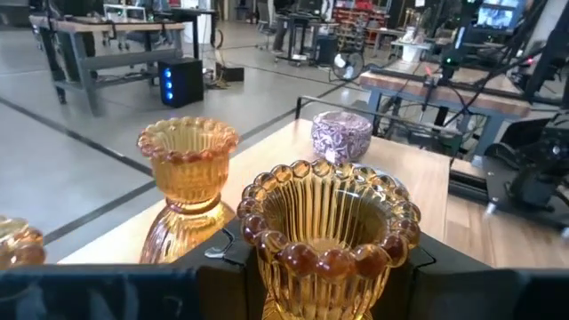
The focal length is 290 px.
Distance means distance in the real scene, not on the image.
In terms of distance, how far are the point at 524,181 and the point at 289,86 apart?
4.261 m

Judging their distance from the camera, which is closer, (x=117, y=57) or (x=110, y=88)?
(x=117, y=57)

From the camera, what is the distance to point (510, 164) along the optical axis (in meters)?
0.594

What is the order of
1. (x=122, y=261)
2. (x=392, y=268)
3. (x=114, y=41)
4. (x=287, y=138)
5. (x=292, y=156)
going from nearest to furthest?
1. (x=392, y=268)
2. (x=122, y=261)
3. (x=292, y=156)
4. (x=287, y=138)
5. (x=114, y=41)

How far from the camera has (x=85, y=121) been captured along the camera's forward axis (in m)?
2.850

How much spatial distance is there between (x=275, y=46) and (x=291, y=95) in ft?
5.901

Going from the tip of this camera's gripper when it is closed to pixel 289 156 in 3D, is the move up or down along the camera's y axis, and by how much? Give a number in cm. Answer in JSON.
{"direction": "up", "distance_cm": 2.7}

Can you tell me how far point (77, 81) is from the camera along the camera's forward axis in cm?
311.9

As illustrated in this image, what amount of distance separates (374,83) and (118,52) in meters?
2.979

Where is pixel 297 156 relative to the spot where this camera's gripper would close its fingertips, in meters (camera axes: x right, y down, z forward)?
(0.001, -0.026, 0.200)

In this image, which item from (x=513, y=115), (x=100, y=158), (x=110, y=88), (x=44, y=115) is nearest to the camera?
(x=513, y=115)

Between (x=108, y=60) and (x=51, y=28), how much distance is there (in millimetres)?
517

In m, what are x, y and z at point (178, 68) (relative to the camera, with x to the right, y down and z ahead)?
(-1.216, -1.071, 3.222)

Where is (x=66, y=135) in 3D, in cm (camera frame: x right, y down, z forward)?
(-198.6, -25.1, 257.1)

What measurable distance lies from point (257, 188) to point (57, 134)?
10.619ft

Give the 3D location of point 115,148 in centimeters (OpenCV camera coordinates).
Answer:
(-144.5, -13.0, 241.4)

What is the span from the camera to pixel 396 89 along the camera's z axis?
5.116 ft

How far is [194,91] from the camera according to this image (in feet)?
11.420

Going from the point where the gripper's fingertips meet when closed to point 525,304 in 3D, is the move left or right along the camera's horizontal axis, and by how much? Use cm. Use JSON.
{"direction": "right", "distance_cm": 2.0}

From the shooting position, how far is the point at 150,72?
361.4 cm

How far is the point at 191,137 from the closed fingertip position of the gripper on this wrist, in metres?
0.062

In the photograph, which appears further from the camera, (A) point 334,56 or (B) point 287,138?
(A) point 334,56

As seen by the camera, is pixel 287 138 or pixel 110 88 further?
pixel 110 88

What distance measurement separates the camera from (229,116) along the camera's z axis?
3.250m

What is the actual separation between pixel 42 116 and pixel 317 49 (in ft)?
13.631

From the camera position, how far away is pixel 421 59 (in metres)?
2.069

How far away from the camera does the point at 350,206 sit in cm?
9.3
